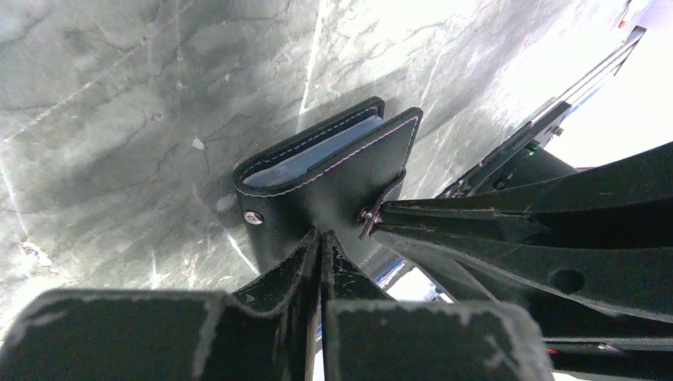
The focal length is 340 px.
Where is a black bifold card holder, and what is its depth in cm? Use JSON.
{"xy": [318, 182], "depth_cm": 11.6}
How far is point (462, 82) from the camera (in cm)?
18.6
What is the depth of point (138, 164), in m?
0.090
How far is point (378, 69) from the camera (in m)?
0.132
